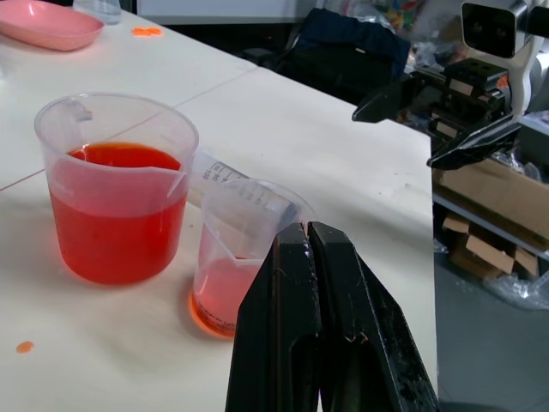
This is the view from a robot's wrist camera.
In the real scene, the point at x=27, y=36 and the point at x=208, y=99 are separated by 27 cm, point to point.
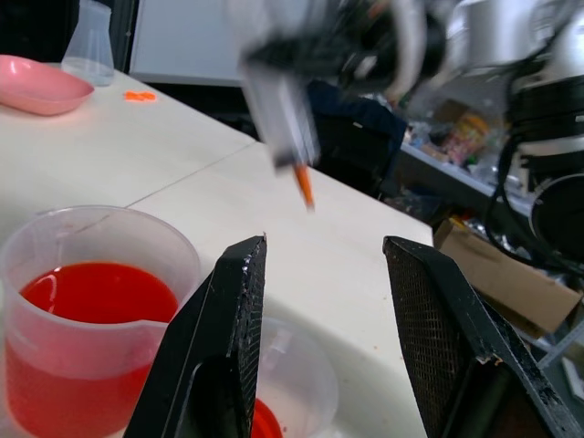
In the real scene, the point at x=435, y=69 and the point at x=88, y=107 are separated by 56 cm, point to point.
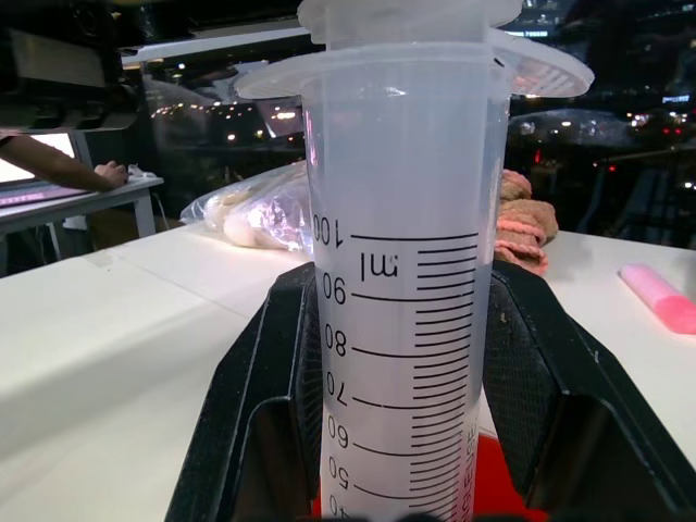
In the real scene, the point at x=513, y=298 and the point at x=628, y=280 are separated by 44 cm, point to point.
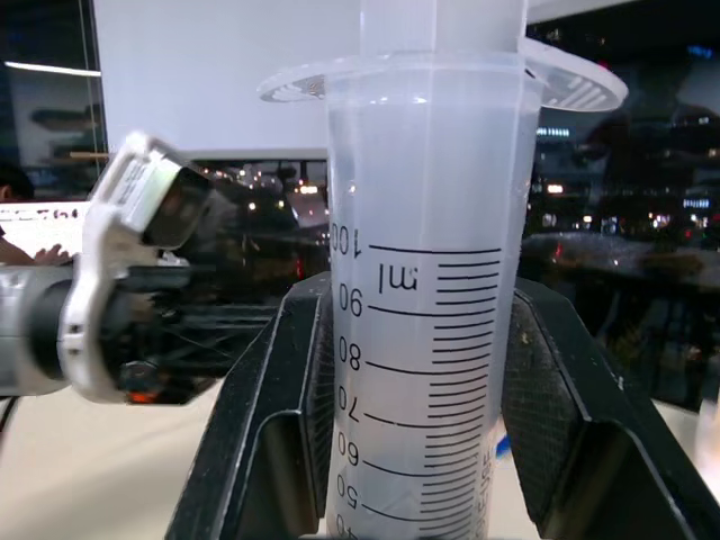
In the real scene, the point at x=335, y=126 and the point at x=362, y=502 are separated by 7 cm, point to point.
